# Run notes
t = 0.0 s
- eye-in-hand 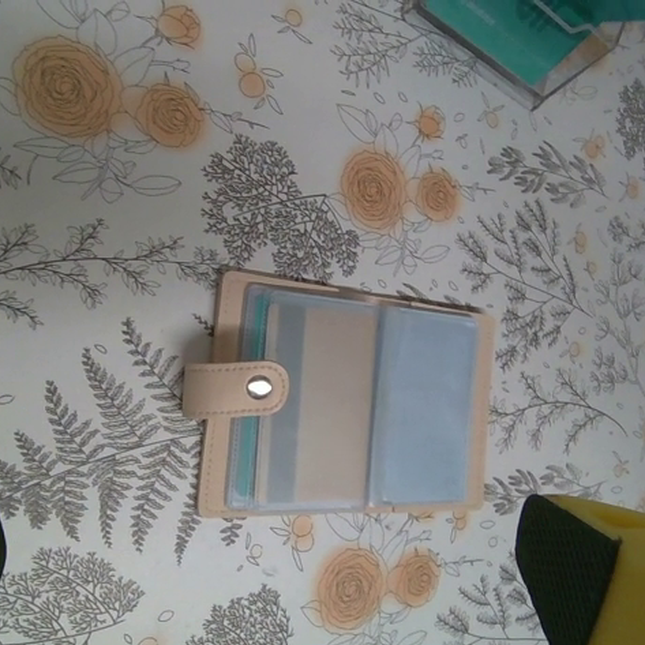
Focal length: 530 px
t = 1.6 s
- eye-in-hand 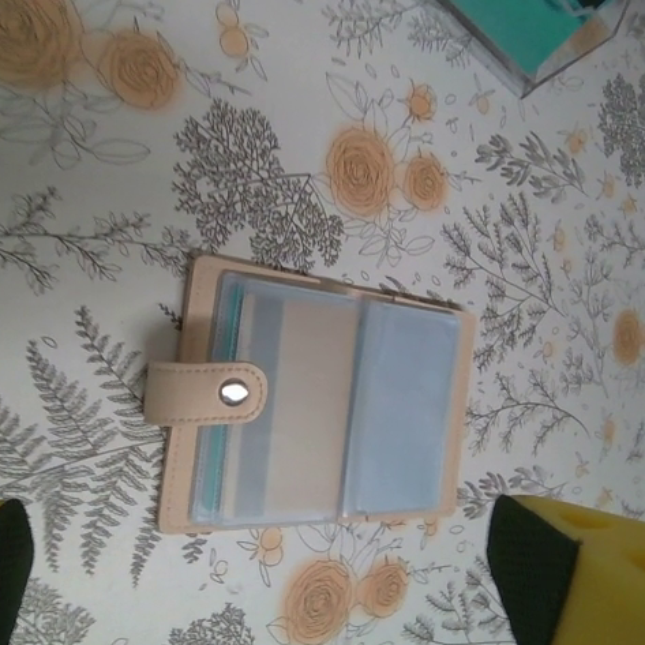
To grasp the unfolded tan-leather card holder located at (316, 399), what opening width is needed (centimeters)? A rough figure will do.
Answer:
10
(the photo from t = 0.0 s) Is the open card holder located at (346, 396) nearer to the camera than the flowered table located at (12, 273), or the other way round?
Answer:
flowered table
